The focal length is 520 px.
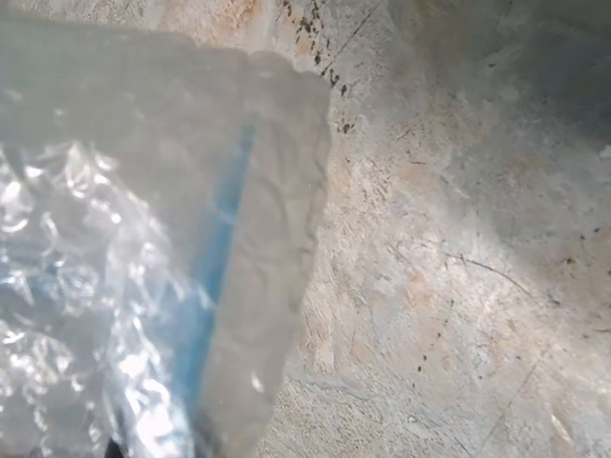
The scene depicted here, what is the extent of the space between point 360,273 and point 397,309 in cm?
1.6

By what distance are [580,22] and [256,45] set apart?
0.11 meters

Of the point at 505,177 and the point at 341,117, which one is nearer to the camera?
the point at 505,177

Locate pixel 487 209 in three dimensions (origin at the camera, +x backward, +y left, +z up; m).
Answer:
(-0.162, -0.046, 0.006)

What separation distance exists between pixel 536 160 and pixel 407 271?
50 mm

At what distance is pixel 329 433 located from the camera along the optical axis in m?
0.22

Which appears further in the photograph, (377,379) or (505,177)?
(377,379)

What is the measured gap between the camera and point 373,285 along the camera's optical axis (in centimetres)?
19.4

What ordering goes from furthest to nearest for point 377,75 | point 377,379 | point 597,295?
1. point 377,379
2. point 377,75
3. point 597,295

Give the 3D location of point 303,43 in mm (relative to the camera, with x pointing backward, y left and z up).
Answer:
(-194, 1, 65)

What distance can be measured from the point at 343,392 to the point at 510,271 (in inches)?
3.14

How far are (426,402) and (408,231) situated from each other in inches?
1.96

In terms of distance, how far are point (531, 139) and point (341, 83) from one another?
0.06 metres

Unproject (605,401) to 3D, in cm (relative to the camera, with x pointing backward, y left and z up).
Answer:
(-15.4, -6.6, -3.5)

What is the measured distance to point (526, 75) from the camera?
0.485 feet

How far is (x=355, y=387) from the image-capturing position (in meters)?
0.21

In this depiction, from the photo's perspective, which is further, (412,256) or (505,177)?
(412,256)

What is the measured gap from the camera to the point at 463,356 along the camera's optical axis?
17.7 centimetres

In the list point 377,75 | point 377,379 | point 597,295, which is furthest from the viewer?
point 377,379

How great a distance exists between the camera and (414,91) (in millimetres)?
169

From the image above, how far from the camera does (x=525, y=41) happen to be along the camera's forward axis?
0.15 metres

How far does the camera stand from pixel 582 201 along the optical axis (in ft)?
0.48

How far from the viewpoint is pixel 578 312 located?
6.04 inches
